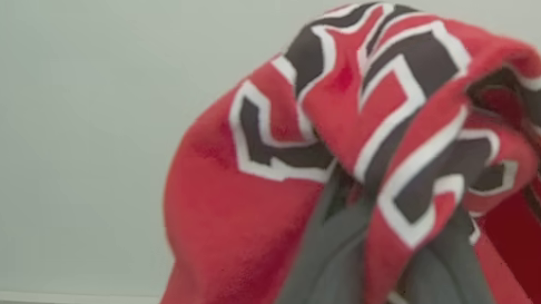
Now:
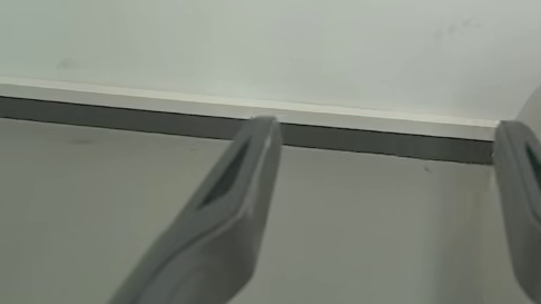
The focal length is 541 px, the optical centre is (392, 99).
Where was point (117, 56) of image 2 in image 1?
out of view
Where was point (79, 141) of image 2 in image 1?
out of view
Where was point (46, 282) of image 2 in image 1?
out of view
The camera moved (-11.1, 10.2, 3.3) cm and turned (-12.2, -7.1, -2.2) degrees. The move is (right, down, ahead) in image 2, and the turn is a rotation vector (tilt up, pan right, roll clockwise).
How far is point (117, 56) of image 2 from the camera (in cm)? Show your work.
Match in image 1: out of view, so can't triangulate
Depth by eye ≈ 69.4 cm
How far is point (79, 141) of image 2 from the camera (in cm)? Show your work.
Match in image 1: out of view, so can't triangulate
Depth by eye ≈ 74.0 cm
